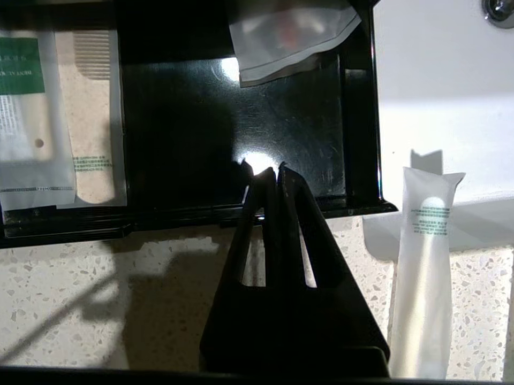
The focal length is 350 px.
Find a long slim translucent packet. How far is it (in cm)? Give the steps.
Position in the image: (422, 309)
Edges: (397, 272), (450, 276)
Size in the image = √((450 − 397)² + (276 − 272)²) = 53 px
Physical size ≈ 3.2 cm
Distance = focal length × physical size ÷ size in the image = 350 × 3.2 ÷ 53 = 21.1 cm
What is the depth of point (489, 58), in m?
0.327
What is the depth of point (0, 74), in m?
0.172
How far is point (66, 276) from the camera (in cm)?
20.8
